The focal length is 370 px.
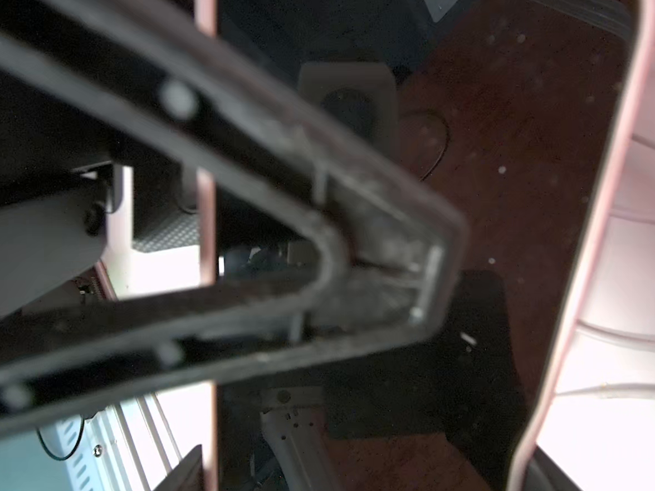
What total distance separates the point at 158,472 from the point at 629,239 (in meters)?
0.384

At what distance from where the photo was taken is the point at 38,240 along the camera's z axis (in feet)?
0.278

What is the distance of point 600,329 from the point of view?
0.619ft

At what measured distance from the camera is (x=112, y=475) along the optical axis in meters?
0.356

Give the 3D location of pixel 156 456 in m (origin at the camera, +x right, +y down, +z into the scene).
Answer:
(-0.146, 0.170, 0.334)

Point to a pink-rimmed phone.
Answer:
[495,156]

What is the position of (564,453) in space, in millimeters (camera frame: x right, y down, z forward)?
(126, 103, 187)

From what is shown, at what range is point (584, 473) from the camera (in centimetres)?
18.1

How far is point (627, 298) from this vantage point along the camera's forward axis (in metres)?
0.185

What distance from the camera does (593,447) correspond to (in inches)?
7.14

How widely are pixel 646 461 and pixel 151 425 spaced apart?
359 millimetres

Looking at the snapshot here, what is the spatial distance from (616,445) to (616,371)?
34 mm

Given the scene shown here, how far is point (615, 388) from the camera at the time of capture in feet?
0.594

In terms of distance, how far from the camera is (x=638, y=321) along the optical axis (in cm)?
18.1
